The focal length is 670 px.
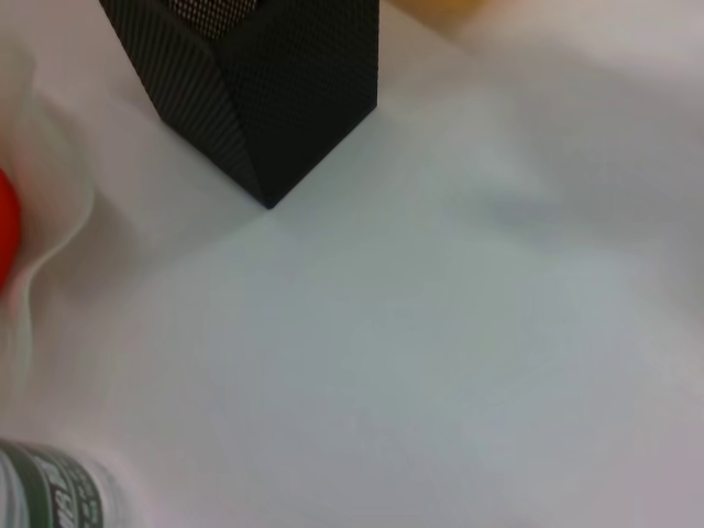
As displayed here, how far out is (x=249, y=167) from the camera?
10.11 inches

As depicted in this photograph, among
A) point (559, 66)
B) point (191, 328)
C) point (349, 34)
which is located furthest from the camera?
point (559, 66)

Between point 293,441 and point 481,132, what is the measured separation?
0.509 ft

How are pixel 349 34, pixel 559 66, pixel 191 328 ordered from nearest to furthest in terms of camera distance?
pixel 349 34 < pixel 191 328 < pixel 559 66

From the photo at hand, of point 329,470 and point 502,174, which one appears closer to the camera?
point 329,470

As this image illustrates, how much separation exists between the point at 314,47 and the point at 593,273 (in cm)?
14.2

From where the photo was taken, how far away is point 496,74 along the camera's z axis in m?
0.308

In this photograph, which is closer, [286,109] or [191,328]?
[286,109]

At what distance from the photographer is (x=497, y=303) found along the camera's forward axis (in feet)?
0.884

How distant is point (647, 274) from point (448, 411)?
9.9cm

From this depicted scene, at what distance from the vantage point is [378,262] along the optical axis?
0.909 feet

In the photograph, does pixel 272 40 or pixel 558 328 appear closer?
pixel 272 40

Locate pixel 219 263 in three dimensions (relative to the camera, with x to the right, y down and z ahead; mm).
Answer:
(-52, -2, 279)

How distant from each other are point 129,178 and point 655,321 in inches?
8.89

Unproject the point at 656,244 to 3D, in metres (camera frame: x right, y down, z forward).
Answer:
(0.127, -0.009, 0.276)

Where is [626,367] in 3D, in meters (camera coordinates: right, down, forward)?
(0.108, 0.039, 0.259)

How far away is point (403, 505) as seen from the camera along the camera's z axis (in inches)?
9.61

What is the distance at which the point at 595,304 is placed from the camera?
26.8 cm

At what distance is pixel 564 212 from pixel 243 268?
0.447 ft

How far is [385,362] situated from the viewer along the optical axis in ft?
0.861

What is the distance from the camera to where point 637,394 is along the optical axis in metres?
0.256

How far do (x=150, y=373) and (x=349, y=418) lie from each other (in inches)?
3.15

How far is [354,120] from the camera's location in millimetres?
294
